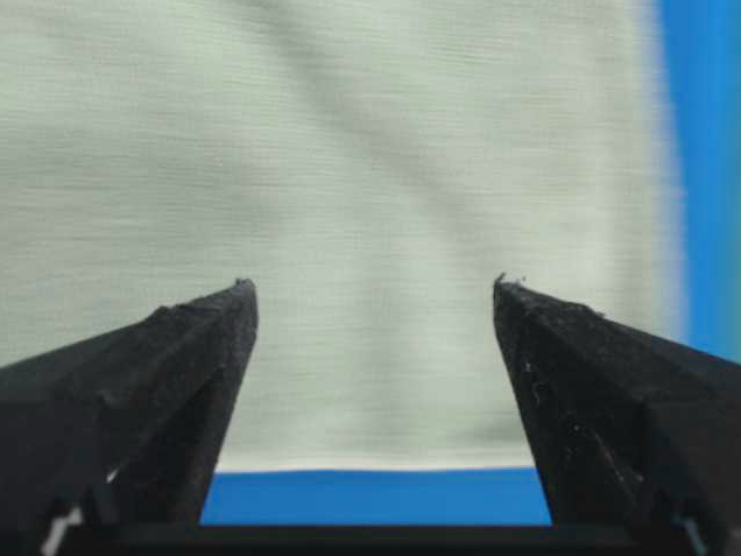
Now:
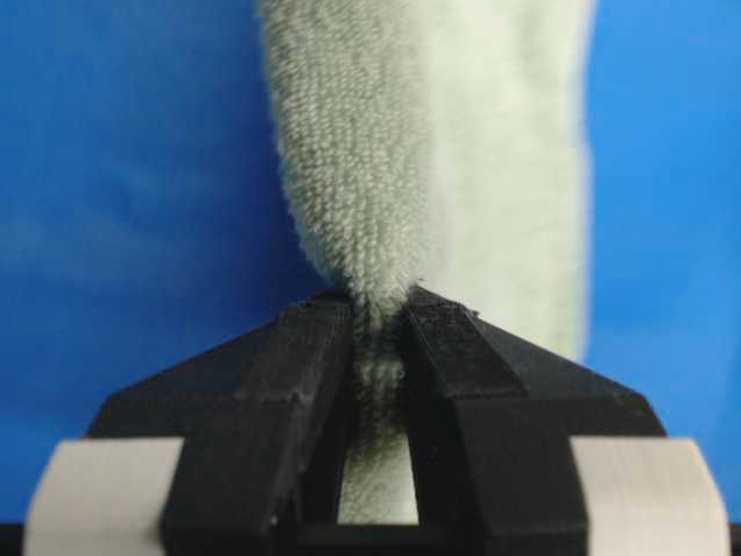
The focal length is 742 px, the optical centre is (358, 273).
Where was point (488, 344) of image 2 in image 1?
on the gripper
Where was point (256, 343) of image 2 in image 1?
on the gripper
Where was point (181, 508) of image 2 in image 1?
on the gripper
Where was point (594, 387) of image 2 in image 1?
on the gripper
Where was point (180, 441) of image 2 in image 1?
on the gripper
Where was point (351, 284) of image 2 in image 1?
moved
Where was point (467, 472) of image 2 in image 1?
on the gripper
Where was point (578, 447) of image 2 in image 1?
on the gripper
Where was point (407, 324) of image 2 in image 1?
on the gripper
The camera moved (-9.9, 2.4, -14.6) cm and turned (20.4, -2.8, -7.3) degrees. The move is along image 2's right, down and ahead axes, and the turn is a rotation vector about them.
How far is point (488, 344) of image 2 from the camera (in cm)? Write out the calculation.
In image 1: it moves with the camera, so can't triangulate
Depth ≈ 11.4 cm
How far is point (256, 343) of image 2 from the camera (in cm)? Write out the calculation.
In image 1: it moves with the camera, so can't triangulate
Depth ≈ 11.6 cm
